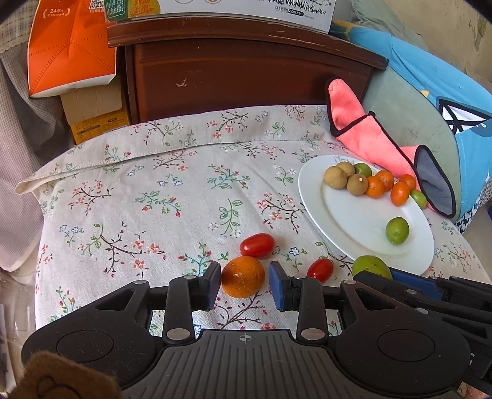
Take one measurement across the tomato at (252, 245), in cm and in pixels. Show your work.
Real size ≈ 3.0 cm
Edge pixels: (240, 245), (274, 245)
Size in pixels = 274 - 240 = 34 px
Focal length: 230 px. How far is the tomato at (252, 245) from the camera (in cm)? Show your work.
Depth = focal length * real size / size in pixels = 230 * 3.0 / 34 = 20.3 cm
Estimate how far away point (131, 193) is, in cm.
23.1
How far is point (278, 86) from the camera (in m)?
0.327
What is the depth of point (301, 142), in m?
0.357
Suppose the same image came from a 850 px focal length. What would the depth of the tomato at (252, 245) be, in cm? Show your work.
Depth = focal length * real size / size in pixels = 850 * 3.0 / 34 = 75.0 cm
